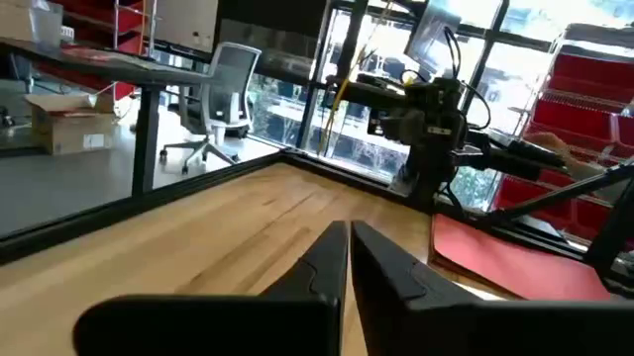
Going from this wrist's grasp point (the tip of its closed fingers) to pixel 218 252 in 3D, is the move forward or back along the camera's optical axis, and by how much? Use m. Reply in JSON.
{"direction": "forward", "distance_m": 0.279}

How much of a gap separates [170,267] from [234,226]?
119 millimetres

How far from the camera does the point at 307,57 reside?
289.8 centimetres

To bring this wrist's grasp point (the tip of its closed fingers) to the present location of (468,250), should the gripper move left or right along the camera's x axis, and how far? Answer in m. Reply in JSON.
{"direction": "right", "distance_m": 0.239}

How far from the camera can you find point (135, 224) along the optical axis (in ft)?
1.32

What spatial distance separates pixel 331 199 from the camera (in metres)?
0.63

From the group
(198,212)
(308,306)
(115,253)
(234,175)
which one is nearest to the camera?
(308,306)

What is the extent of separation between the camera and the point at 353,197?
26.35 inches

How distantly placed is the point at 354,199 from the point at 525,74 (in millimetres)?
2454

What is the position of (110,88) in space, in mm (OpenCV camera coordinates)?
(-1906, -848, 2891)

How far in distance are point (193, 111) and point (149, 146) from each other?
1.24 meters

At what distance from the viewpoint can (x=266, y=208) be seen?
0.53m

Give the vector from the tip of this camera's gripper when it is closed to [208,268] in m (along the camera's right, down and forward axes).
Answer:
(-0.135, 0.079, 0.249)

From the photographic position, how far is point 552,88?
6.098ft

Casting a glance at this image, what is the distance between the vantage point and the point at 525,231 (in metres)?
0.67

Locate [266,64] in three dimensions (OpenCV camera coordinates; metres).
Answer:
(-0.486, -1.072, 2.936)

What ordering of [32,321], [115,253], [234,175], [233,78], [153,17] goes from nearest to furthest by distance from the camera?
[32,321] < [115,253] < [234,175] < [233,78] < [153,17]

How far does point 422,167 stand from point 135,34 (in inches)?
124.08

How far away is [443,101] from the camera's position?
59.1 cm

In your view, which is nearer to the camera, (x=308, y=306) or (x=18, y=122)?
(x=308, y=306)

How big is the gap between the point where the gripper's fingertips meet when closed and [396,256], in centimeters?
3.3

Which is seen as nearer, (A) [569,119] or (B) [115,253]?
(B) [115,253]

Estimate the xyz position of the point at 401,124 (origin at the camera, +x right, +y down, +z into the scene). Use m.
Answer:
(0.146, -0.103, 0.572)

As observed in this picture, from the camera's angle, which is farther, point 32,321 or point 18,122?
point 18,122

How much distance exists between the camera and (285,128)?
332.3cm

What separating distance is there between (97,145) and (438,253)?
2977mm

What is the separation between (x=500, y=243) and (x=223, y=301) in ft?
2.19
